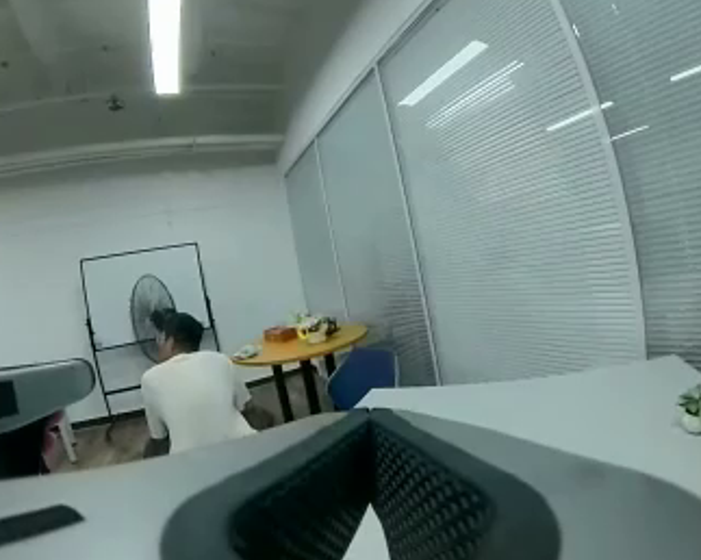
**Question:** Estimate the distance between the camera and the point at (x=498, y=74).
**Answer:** 1.13 meters

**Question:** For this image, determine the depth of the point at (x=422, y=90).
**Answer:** 1.55 meters

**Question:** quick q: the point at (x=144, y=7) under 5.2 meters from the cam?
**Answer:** Yes

